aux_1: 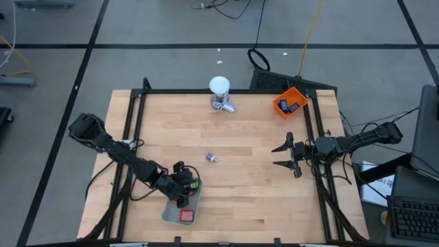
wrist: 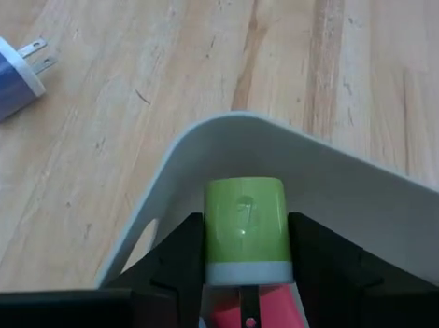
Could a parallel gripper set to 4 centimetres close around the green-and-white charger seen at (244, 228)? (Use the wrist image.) yes
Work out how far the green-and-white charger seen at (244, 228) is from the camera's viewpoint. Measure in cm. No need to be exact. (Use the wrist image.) 9
